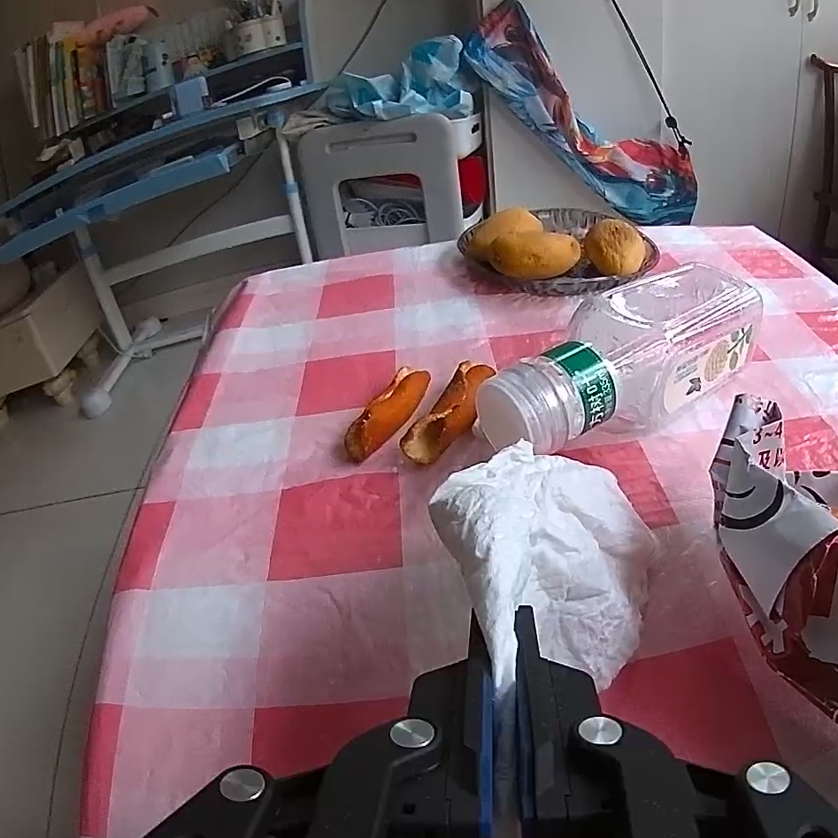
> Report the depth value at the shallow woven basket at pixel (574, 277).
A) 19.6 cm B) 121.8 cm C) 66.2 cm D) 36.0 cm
D) 36.0 cm
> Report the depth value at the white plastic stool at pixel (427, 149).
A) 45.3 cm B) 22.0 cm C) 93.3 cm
C) 93.3 cm
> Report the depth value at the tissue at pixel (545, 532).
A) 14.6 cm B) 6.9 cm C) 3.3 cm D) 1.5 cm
A) 14.6 cm
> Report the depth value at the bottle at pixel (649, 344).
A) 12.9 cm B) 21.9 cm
B) 21.9 cm
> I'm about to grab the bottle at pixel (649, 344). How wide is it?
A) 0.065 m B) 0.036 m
A) 0.065 m
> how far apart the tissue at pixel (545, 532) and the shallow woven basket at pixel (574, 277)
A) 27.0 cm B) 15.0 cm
A) 27.0 cm
